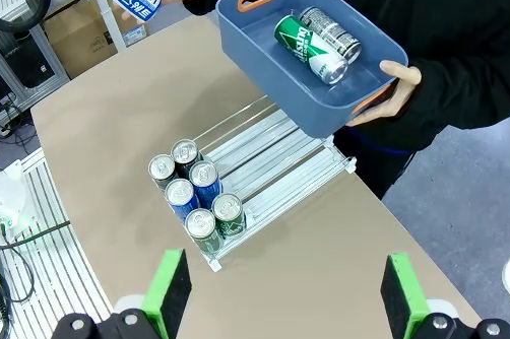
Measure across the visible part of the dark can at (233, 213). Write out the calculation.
True size ≈ 4.7 cm
Opposite edges: (217, 218), (243, 210)
Apparent size = √((243 - 217)² + (218 - 210)²) = 27 px
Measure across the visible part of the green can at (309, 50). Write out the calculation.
True size ≈ 5.0 cm
Opposite edges: (301, 60), (321, 37)
Apparent size = √((321 - 301)² + (60 - 37)²) = 30 px
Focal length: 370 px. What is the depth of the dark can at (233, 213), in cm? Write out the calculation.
Distance = focal length · true size / apparent size = 370 · 4.7 / 27 = 64.4 cm
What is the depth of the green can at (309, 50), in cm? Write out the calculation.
Distance = focal length · true size / apparent size = 370 · 5.0 / 30 = 61.7 cm
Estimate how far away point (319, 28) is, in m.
0.584
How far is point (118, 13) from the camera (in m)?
1.814
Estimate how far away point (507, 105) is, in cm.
58.1
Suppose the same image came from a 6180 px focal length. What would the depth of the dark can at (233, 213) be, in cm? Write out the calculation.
Distance = focal length · true size / apparent size = 6180 · 4.7 / 27 = 1075.8 cm
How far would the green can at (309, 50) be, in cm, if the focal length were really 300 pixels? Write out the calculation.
Distance = focal length · true size / apparent size = 300 · 5.0 / 30 = 50.0 cm
